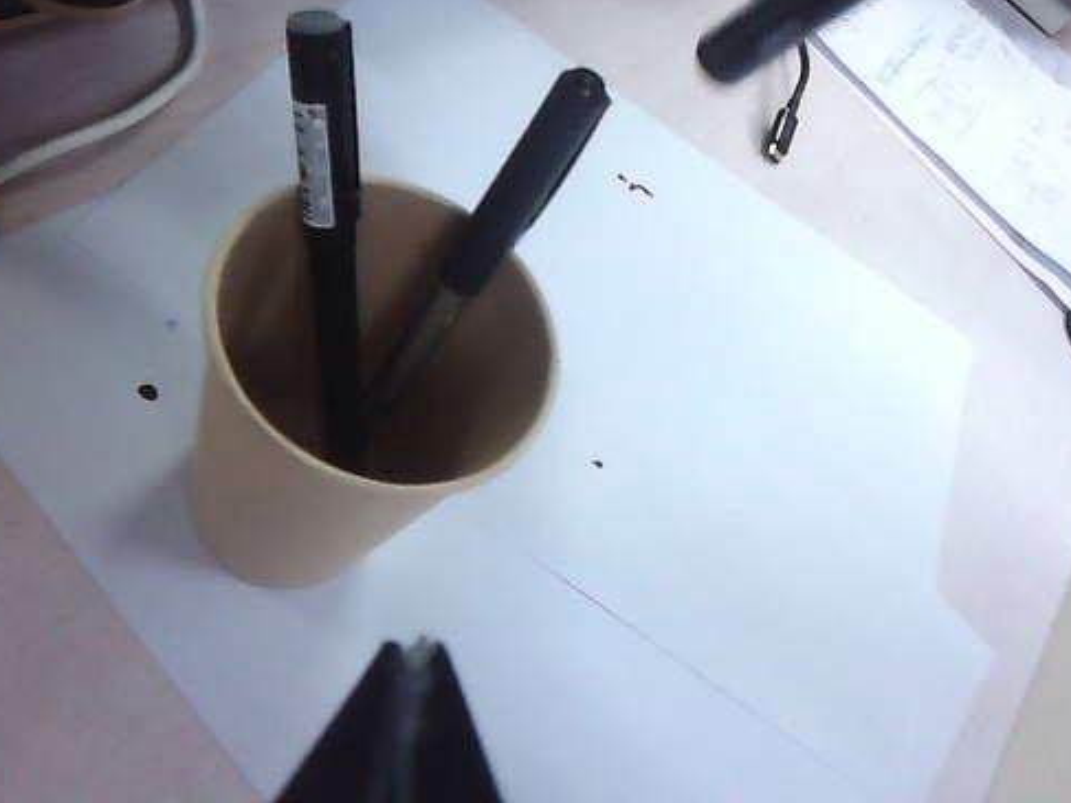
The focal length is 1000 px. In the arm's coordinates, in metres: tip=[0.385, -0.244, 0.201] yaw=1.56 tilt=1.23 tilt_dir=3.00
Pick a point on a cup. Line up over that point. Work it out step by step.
Cup: pixel (370, 410)
Going straight down, the gripper lands: below the image
Offset right in the image ~ 0.015 m
Offset up in the image ~ 0.101 m
Image right, in the arm's axes = (cos(yaw), sin(yaw)) = (cos(1.56), sin(1.56)) = (0.011, 1.000)
Image up, in the arm's axes = (-sin(yaw), cos(yaw)) = (-1.000, 0.011)
Move = offset right * image right + offset up * image up = 0.015 * (0.011, 1.000) + 0.101 * (-1.000, 0.011) = (-0.101, 0.016) m
New position = tip + move = (0.385, -0.244) + (-0.101, 0.016) = (0.284, -0.228) m
Length of the move = sqrt((-0.101)**2 + 0.016**2) = 0.102 m
Lined up to begin with (within 0.02 m)? 0.102 >= 0.02, so no
